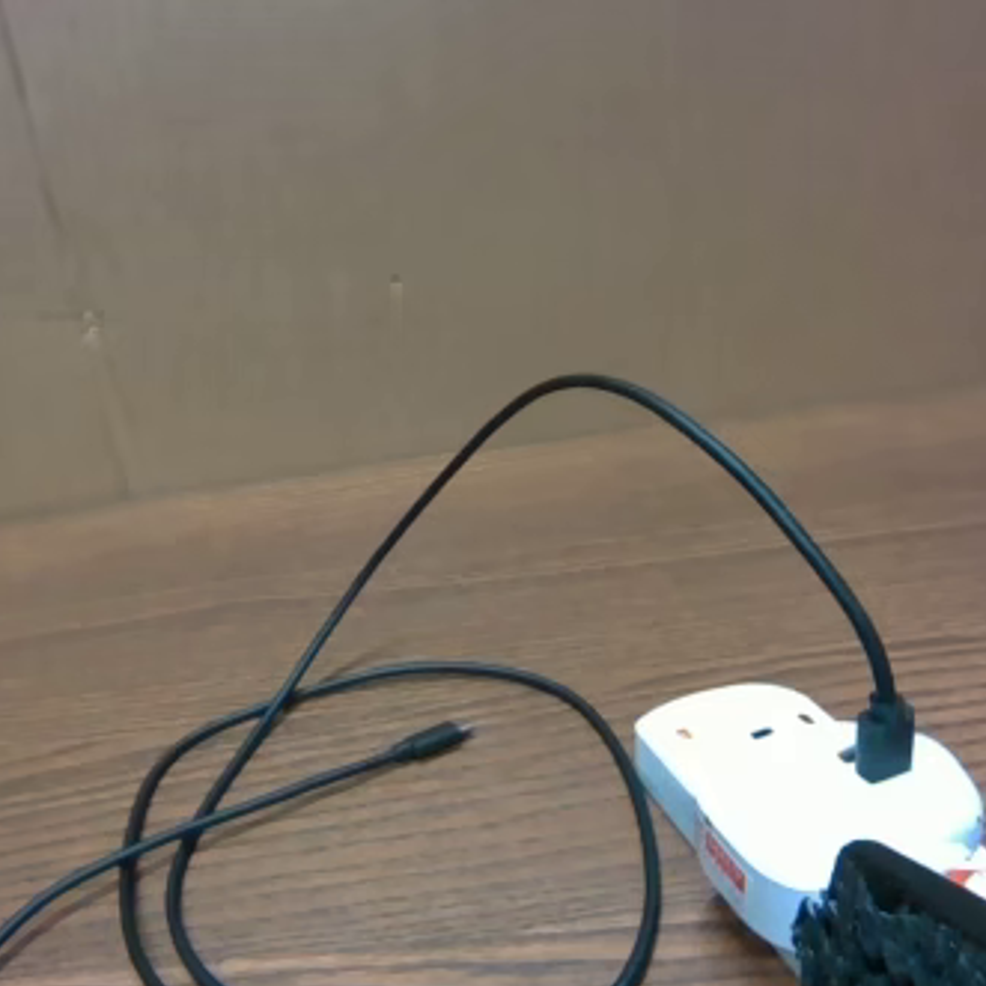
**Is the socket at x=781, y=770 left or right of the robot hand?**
right

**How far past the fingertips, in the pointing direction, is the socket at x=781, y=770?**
15 cm

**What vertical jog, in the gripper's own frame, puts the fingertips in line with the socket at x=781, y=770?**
down by 10 cm

